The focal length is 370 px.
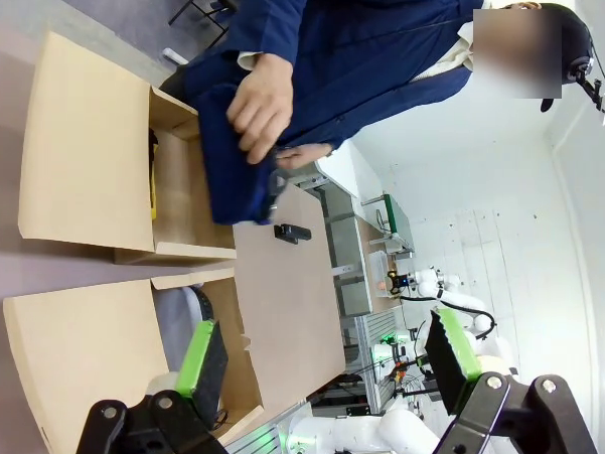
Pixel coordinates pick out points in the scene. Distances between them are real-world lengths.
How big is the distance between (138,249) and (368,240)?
1760 mm

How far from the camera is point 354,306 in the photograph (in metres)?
2.86

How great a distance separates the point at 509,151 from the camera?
10.617ft

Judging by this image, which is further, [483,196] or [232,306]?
[483,196]

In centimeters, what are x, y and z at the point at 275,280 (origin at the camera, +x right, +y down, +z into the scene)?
(-6.5, 12.7, 85.9)

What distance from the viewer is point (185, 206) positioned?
2.063ft

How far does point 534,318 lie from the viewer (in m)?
2.92

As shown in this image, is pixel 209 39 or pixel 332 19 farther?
pixel 209 39

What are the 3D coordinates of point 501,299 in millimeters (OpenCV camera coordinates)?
(1897, 688, 3076)

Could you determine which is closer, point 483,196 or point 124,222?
point 124,222

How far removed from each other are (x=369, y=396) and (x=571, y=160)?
2.82 metres

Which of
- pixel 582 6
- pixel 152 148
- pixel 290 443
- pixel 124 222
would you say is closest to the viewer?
pixel 124 222

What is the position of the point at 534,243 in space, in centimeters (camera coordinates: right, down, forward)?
(222.2, 15.0, 301.9)

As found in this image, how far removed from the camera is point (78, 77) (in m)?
0.34

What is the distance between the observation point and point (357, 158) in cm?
213.6

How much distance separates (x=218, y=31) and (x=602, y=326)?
415.4 centimetres

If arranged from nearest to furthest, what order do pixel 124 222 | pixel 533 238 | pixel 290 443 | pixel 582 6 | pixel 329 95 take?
pixel 124 222, pixel 329 95, pixel 290 443, pixel 582 6, pixel 533 238

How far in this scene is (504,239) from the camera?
314.1 cm

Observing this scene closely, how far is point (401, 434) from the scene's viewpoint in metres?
0.83

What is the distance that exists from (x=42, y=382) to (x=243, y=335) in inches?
14.22

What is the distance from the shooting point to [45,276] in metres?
0.35

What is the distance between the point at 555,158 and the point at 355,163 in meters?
2.47

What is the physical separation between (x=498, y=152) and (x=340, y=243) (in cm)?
188.4
